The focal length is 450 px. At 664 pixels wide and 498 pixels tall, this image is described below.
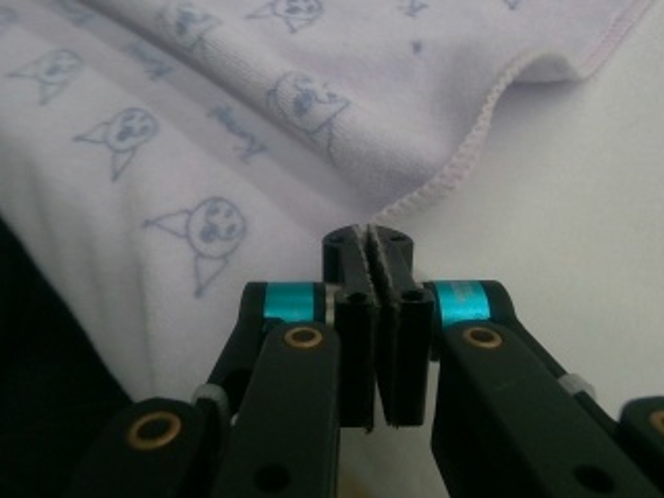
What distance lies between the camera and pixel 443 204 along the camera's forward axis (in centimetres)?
11.9

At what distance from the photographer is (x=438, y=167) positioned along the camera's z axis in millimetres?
120

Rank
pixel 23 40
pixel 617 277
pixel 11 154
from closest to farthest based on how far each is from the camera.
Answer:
pixel 617 277, pixel 11 154, pixel 23 40

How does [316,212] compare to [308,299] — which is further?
[316,212]

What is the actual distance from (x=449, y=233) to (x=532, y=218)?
25 millimetres

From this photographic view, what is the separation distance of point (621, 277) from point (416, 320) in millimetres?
68

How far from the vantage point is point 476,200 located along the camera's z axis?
12.8 centimetres

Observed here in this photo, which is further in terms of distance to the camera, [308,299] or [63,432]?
[63,432]

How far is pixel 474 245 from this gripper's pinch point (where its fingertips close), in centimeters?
3.7

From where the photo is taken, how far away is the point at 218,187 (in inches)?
5.49

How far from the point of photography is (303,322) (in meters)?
0.07

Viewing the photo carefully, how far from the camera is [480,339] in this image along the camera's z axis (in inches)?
2.85

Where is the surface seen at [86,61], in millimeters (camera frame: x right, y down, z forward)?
(-104, -79, 185)

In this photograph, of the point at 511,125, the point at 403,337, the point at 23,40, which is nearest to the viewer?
the point at 403,337

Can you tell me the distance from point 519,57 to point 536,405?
12.3 cm

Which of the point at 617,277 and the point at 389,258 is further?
the point at 617,277

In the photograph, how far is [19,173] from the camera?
159mm

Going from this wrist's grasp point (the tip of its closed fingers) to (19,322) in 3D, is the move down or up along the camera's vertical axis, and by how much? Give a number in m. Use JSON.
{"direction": "down", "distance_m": 0.043}

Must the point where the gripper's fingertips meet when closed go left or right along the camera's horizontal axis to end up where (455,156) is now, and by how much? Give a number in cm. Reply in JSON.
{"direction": "right", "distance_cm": 2.9}

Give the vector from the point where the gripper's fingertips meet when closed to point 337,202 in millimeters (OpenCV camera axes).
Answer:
(-4, -22, 15)

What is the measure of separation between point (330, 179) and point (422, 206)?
30mm

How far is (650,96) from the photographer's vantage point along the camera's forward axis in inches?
5.54

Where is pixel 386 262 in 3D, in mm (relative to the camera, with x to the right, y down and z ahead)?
(11, 3, 90)

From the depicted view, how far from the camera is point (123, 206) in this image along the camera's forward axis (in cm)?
14.7

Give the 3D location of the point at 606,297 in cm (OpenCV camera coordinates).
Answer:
(6.7, 1.2, 11.2)

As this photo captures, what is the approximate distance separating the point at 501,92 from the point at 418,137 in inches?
1.38

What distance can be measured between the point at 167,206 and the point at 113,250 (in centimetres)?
2.5
